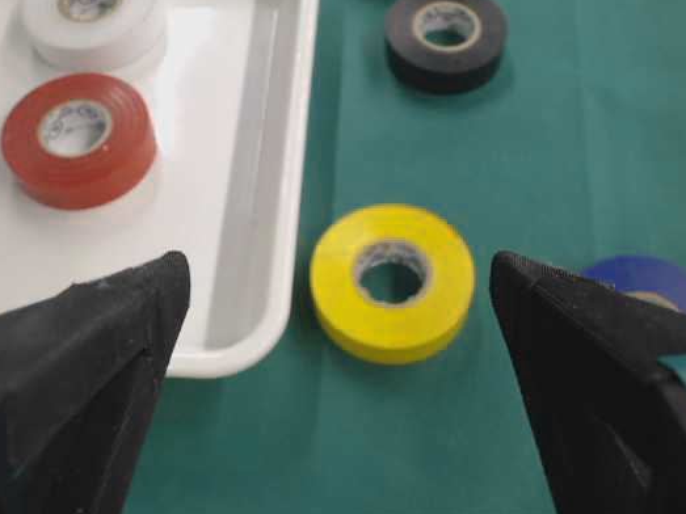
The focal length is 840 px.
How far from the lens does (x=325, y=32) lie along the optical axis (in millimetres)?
483

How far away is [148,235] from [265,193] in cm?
6.1

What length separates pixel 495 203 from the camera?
422 mm

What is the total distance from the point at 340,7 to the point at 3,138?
206 millimetres

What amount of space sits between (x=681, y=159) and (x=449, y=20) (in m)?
0.15

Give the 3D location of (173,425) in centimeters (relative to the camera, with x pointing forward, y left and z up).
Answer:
(36.5, 7.4, -7.4)

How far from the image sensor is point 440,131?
44.5 centimetres

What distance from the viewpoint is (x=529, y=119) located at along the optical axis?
1.472 ft

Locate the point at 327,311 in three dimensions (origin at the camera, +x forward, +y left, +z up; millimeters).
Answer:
(373, 7, -24)

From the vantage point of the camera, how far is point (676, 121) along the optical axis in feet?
1.47

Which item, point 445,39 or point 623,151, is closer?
point 623,151

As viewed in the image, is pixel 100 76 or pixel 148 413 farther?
pixel 100 76

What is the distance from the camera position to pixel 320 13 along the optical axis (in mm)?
490

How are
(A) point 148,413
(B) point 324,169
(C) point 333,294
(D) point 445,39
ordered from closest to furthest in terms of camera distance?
(A) point 148,413 < (C) point 333,294 < (B) point 324,169 < (D) point 445,39

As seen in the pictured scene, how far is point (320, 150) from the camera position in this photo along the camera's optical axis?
44.0 cm

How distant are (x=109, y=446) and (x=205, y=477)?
233mm

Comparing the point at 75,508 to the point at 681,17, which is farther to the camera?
the point at 681,17

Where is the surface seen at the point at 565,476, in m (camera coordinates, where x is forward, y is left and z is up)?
(0.131, -0.035, -0.034)

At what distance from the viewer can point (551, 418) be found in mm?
137

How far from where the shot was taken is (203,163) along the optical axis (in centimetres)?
43.3

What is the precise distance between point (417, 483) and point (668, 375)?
0.873 feet

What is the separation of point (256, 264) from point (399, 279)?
0.07 m

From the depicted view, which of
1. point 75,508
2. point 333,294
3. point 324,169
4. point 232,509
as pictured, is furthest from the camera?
point 324,169
